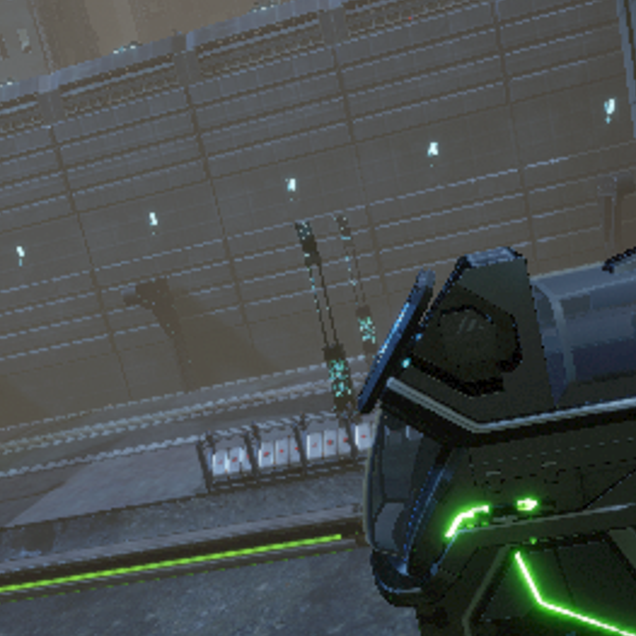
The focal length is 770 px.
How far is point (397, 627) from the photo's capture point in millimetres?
12171

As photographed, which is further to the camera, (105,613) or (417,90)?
(417,90)

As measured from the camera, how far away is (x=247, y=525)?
16.3 m

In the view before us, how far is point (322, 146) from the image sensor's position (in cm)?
3112

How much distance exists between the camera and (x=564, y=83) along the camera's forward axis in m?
29.4

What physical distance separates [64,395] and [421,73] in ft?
66.7

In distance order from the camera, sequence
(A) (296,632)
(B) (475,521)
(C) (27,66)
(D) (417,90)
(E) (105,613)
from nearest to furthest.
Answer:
(B) (475,521), (A) (296,632), (E) (105,613), (D) (417,90), (C) (27,66)

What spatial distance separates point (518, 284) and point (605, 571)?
3.09m

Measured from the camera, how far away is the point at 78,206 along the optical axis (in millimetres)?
33019

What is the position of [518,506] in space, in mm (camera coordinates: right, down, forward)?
(1937, 1847, 7293)

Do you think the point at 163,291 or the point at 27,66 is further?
the point at 27,66

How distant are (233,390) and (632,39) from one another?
62.2ft

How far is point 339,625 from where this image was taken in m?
12.7

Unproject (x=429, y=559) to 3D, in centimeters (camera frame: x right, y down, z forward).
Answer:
(114, 251, 770)

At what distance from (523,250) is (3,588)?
21947 millimetres

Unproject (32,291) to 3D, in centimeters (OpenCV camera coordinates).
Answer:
(-1232, -96, 3387)

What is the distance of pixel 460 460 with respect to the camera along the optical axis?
742 centimetres

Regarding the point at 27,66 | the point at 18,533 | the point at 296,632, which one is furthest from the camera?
the point at 27,66

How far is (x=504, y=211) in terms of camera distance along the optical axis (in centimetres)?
3039

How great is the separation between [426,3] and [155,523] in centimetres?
2194

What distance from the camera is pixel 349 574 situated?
14529mm

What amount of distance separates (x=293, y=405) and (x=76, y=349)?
12871mm

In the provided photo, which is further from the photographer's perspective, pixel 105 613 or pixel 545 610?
pixel 105 613
